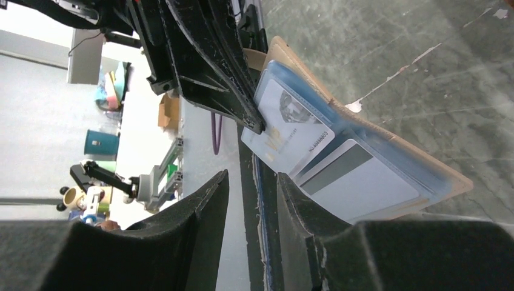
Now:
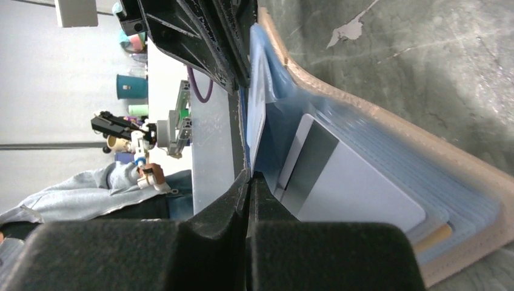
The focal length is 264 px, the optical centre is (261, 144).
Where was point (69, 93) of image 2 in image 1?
[30, 145]
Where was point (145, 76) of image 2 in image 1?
[117, 133]
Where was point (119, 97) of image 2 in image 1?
[85, 152]
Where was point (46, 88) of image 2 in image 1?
[3, 139]
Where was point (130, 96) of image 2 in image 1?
[98, 152]
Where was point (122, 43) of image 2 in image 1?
[97, 101]
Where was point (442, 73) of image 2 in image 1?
[410, 131]
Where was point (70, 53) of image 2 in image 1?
[40, 105]
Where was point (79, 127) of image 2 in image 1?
[33, 181]
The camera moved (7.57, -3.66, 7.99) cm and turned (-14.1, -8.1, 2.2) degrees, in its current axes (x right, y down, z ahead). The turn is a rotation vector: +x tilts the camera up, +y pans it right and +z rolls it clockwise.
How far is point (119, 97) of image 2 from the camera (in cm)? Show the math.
Match in image 1: (85, 152)
Lens distortion: small
With the camera's turn undone = (85, 152) rotated by (14.1, 8.1, -2.2) degrees = (131, 94)
Parallax in x = 131 - 119 = 12 px
Pixels from centre = 131 - 261 = -130 px
Depth = (focal length * move right - pixels from centre * move ahead) / parallax = (264 * 7.57 - (-130) * 7.99) / 12 = (1998.48 - (-1038.7)) / 12 = 3037.18 / 12 = 253.1 cm
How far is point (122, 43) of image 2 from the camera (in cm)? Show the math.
Match in image 1: (97, 101)
Lens distortion: small
With the camera's turn undone = (97, 101) rotated by (14.1, 8.1, -2.2) degrees = (133, 42)
Parallax in x = 133 - 122 = 11 px
Pixels from centre = 133 - 261 = -128 px
Depth = (focal length * move right - pixels from centre * move ahead) / parallax = (264 * 7.57 - (-128) * 7.99) / 11 = (1998.48 - (-1022.72)) / 11 = 3021.2 / 11 = 274.7 cm
